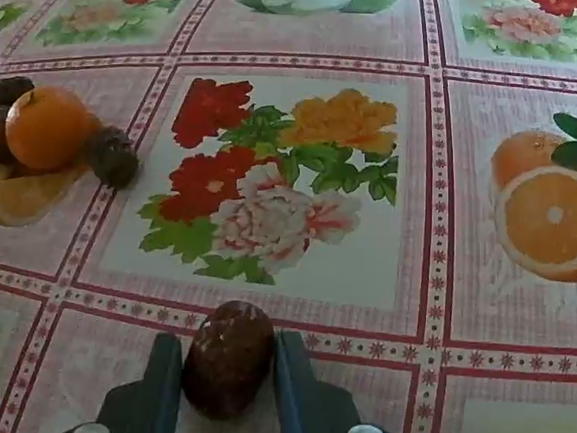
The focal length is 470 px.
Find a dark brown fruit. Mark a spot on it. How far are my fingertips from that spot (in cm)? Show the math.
Where the fingertips would meet: pixel (228, 361), depth ≈ 12.9 cm
Dark brown fruit: pixel (228, 370), depth ≈ 10.9 cm
Ahead = object depth − fingertip depth = 10.9 − 12.9 = -2.0 cm
Right of the fingertips ≈ 0.0 cm
Down from the fingertips ≈ -0.3 cm
Total distance = √(ahead² + right² + down²) = √((-2.0)² + 0.0² + (-0.3)²) = 2.0 cm
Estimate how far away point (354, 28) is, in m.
0.20
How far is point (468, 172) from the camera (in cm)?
14.5
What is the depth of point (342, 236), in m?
0.14
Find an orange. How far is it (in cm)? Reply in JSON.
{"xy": [46, 128], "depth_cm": 17.0}
